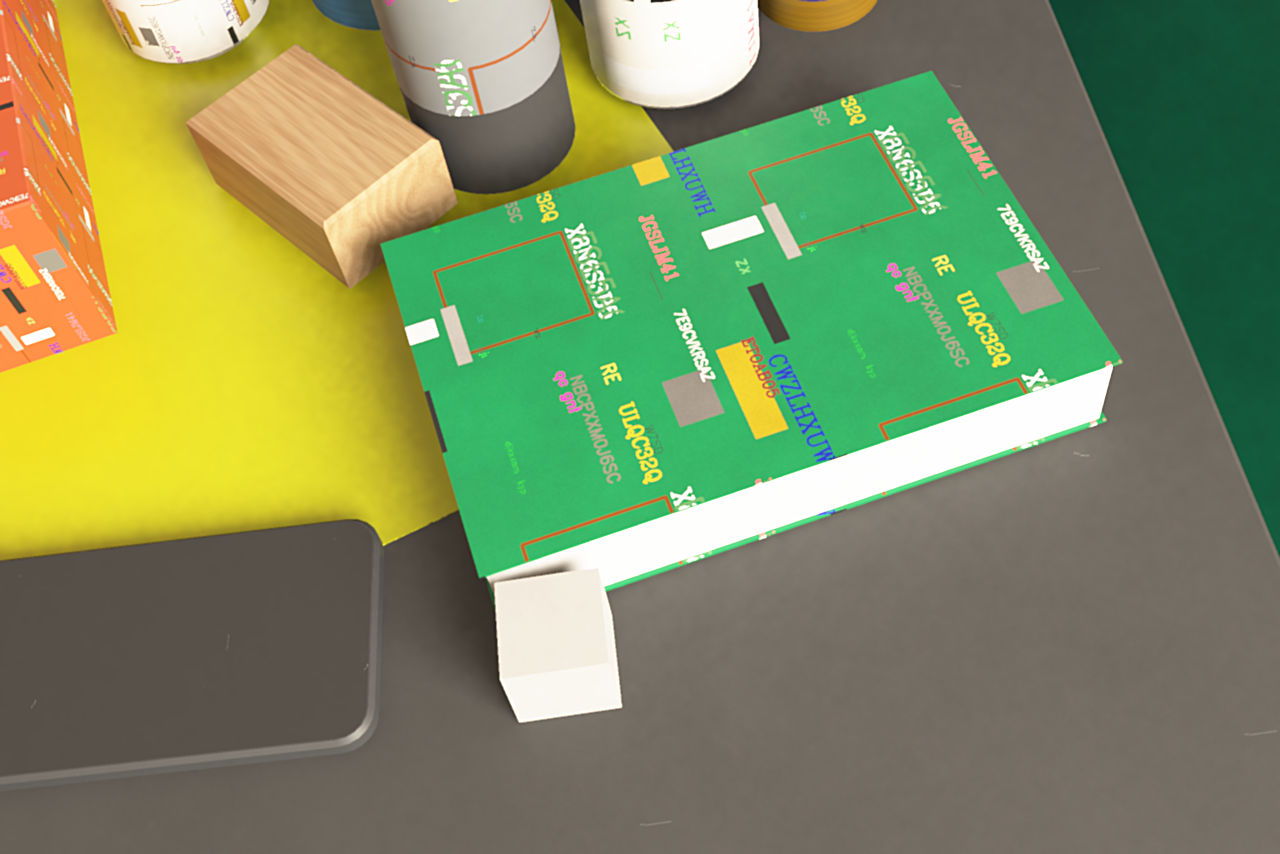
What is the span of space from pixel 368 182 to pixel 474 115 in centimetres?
4.4

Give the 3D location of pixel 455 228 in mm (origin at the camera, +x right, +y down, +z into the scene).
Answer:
(-62, -67, 496)

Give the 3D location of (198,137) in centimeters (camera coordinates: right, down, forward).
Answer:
(-16.2, -10.6, 53.8)

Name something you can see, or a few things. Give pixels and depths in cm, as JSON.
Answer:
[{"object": "book", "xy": [741, 339], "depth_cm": 45.7}]

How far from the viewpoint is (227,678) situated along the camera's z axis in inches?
17.20

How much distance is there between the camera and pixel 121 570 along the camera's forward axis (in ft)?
1.52

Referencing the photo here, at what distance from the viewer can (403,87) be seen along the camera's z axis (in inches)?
20.48

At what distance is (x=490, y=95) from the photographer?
508 mm

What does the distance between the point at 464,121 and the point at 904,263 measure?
0.16 meters

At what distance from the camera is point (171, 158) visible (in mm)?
576

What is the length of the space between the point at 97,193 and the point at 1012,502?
14.32 inches

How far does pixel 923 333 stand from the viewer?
0.45 meters

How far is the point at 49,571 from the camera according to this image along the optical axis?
1.525ft

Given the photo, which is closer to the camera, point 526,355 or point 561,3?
point 526,355

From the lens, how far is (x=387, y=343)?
512 millimetres

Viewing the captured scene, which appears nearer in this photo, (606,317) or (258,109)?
(606,317)

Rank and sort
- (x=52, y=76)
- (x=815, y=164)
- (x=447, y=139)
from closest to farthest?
(x=815, y=164), (x=447, y=139), (x=52, y=76)

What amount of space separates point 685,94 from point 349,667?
0.819 ft
